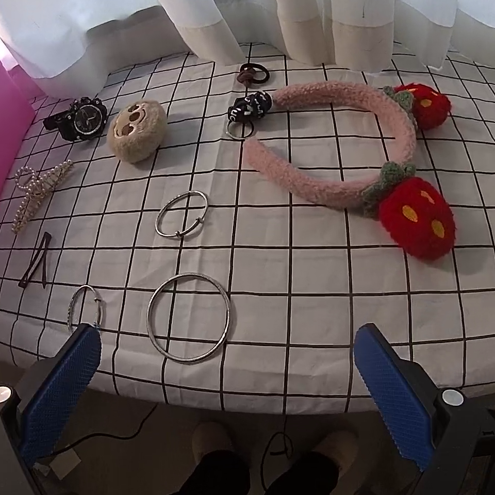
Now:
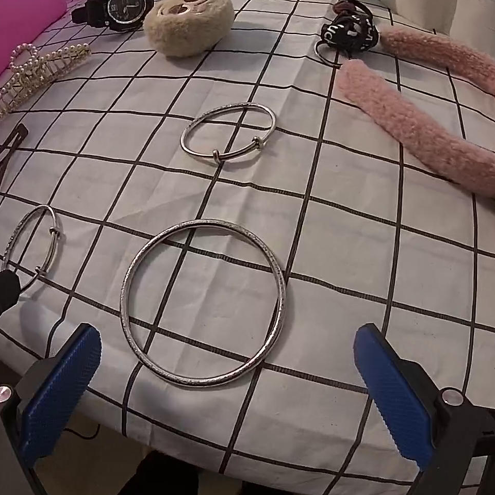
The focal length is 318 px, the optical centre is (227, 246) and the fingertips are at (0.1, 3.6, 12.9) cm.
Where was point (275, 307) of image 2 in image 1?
[225, 312]
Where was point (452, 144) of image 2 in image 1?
[315, 187]
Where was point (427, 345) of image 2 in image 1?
[318, 314]
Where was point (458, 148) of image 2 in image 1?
[319, 188]
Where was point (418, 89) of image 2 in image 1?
[304, 136]
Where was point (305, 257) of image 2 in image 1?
[236, 282]
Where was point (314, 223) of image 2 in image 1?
[239, 260]
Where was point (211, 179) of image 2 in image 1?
[178, 248]
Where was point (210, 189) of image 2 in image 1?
[179, 255]
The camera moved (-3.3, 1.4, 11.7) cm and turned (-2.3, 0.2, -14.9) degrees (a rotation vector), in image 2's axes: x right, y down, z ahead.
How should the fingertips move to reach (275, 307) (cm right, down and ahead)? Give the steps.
In image 1: (225, 312)
Lens distortion: small
Corrected for the turn = (225, 312) rotated by (2.3, -0.2, 14.9) degrees = (209, 296)
Shift in x = 209 - 275 = -66 px
Pixels from centre = 209 - 227 = -18 px
Depth = (focal length · move right - pixels from centre · move ahead) / shift = (318 · (-3.3) - (-18) · 11.7) / (-66) = (-1049.4 - (-210.6)) / (-66) = -838.8 / (-66) = 12.7 cm
Right of the camera = (x - centre x) · depth / focal length = (275 - 227) · 12.7 / 318 = 1.9 cm
Down from the camera = (y - centre y) · depth / focal length = (307 - 246) · 12.7 / 318 = 2.4 cm
From the fingertips = (right, down, depth) - fingertips = (1.9, 2.4, 12.7) - (0.1, 3.6, 12.9) = (1.8, -1.2, -0.2) cm
Between the fingers? maybe
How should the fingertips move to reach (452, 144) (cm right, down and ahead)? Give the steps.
In image 1: (315, 187)
Lens distortion: too large to triangulate
Estimated depth ≈ 12.3 cm
Right of the camera ≈ 11.2 cm
Down from the camera ≈ -5.1 cm
From the fingertips = (right, down, depth) - fingertips = (11.2, -5.1, 12.3) - (0.1, 3.6, 12.9) = (11.1, -8.7, -0.6) cm
Between the fingers? no
